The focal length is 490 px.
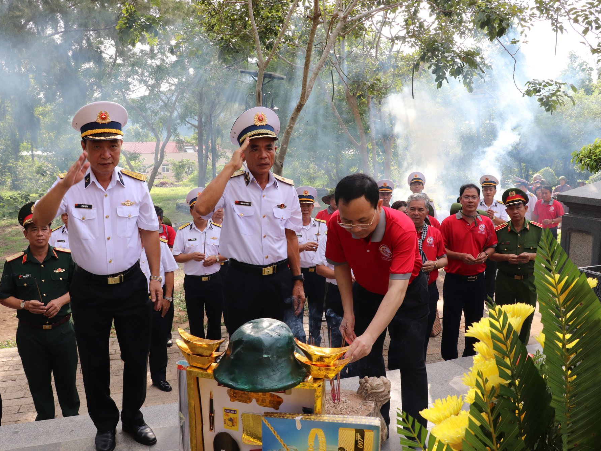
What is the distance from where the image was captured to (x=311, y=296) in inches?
249

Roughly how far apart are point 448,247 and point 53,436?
4242 millimetres

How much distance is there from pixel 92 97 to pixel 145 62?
7.46ft

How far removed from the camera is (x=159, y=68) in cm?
1756

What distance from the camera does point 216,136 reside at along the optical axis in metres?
21.5

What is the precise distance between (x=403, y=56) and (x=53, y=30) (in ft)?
36.8

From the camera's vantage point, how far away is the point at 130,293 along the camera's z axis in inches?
124

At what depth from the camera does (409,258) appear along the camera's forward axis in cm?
283

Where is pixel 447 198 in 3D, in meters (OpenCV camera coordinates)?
(7.10, -1.32, 23.41)

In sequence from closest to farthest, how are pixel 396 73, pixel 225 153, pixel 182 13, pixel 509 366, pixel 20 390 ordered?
pixel 509 366, pixel 20 390, pixel 396 73, pixel 182 13, pixel 225 153

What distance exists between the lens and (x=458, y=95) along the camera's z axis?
25147 mm

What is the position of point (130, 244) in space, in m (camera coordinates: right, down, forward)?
(-1.11, 0.12, 3.17)

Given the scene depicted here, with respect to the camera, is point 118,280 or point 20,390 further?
point 20,390

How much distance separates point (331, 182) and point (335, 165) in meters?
1.23

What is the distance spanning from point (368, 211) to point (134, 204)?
5.20 ft

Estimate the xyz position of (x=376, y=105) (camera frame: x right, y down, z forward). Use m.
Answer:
(2.55, -4.05, 16.31)

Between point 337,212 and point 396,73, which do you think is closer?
point 337,212

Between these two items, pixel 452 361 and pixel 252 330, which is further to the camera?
pixel 452 361

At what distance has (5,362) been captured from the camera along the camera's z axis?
260 inches

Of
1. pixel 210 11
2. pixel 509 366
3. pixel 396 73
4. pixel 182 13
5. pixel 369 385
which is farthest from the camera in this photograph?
pixel 182 13

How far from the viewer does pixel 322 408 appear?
4.78 ft

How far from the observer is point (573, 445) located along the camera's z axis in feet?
2.56

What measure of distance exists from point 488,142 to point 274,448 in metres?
27.2
